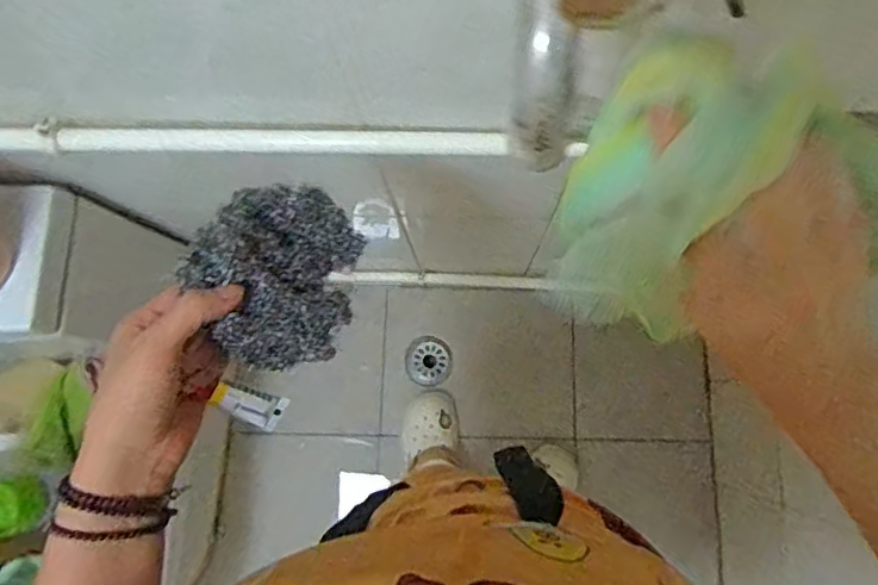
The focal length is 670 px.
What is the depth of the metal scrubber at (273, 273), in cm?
43.2
